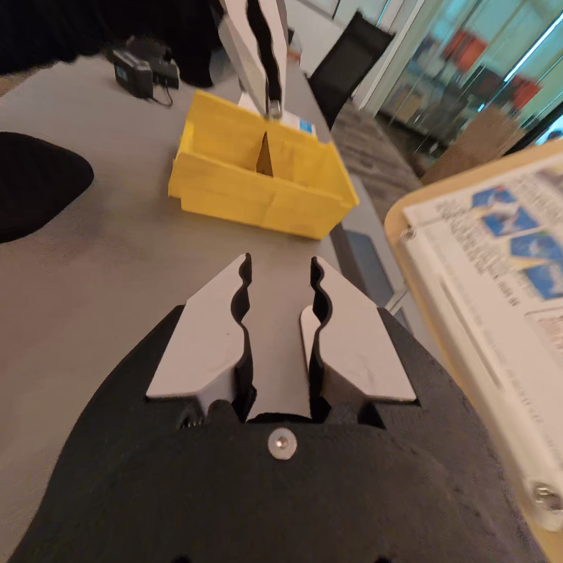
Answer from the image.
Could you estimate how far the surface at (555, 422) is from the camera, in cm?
About 14.1 cm.
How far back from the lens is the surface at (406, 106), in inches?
165.3 in.
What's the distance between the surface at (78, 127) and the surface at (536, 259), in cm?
Around 63.8 cm.
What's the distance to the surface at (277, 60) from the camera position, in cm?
Around 20.8 cm.
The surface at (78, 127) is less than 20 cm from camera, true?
no
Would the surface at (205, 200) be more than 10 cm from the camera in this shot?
yes
